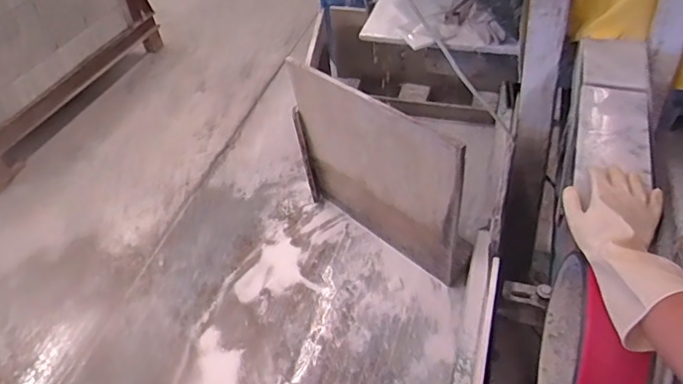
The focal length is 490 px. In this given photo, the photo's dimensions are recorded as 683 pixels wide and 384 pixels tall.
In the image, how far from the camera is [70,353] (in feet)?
4.61

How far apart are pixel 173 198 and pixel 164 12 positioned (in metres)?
1.36

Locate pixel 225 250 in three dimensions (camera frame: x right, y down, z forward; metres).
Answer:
(-0.378, 0.190, 1.582)

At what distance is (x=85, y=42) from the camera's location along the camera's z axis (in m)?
1.97

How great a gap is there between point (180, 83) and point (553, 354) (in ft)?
6.26

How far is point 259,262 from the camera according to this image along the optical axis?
1.56 metres

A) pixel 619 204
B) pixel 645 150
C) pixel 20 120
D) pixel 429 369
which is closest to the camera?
pixel 619 204

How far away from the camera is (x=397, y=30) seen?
1089 millimetres

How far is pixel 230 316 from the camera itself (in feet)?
4.75

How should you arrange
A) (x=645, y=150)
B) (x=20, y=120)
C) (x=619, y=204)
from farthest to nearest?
(x=20, y=120), (x=645, y=150), (x=619, y=204)

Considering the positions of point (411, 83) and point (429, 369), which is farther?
point (411, 83)

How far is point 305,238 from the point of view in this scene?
161.0 centimetres

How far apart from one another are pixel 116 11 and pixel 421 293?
169.9 centimetres

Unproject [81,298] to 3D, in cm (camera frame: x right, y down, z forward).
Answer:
(-83.3, 34.2, 156.2)

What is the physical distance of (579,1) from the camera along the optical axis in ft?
2.97

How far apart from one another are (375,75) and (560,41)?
0.98m

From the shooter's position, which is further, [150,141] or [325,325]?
[150,141]

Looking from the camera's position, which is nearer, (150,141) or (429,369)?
(429,369)

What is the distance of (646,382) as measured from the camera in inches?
19.95

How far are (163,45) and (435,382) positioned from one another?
2006 mm

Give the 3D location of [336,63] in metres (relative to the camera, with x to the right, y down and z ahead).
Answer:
(-0.019, -0.507, 1.918)

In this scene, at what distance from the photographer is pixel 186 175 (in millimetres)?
1823

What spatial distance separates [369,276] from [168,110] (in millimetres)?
1169
